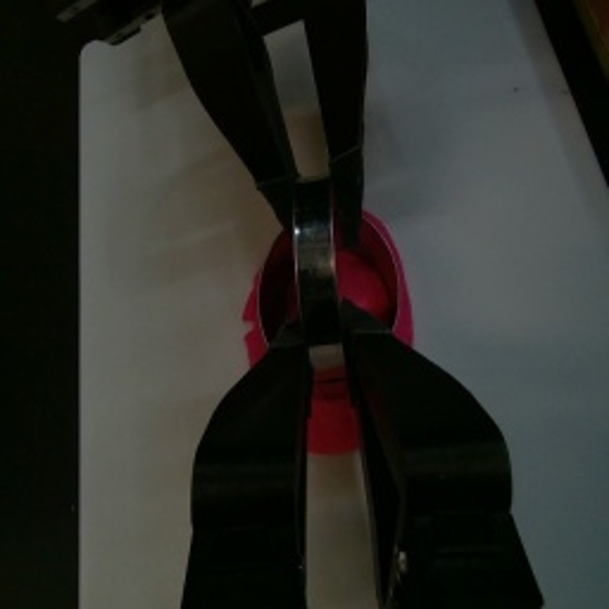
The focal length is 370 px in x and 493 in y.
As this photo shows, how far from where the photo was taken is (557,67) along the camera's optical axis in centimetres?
16.8

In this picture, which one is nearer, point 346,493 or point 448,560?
point 448,560

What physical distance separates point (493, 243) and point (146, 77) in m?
0.193

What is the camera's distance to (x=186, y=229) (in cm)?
18.9

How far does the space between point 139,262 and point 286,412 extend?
13.6cm

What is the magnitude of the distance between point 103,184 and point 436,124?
0.572 feet

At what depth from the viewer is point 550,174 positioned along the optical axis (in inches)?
6.36

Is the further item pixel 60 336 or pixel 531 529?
pixel 60 336

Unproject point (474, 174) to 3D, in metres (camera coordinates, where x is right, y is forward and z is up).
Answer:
(0.078, 0.167, 0.044)

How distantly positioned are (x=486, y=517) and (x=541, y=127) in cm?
15.0

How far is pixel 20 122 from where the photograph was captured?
21.7cm

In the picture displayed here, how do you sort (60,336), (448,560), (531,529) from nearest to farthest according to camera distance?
(448,560) < (531,529) < (60,336)

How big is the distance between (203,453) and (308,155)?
0.446 ft

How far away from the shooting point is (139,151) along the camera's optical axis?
201 millimetres

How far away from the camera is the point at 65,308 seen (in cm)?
19.5

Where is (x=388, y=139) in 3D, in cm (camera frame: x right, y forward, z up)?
(4.1, 17.7, 5.9)

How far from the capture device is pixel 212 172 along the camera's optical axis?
0.191 m

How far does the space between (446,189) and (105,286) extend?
0.565 feet

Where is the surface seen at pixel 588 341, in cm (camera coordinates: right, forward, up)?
(11.5, 14.8, -1.1)

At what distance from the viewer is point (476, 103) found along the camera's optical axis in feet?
0.562

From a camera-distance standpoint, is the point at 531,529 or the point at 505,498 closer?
the point at 505,498

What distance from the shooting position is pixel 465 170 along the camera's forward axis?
16.8 centimetres

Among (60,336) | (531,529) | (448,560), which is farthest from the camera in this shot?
(60,336)
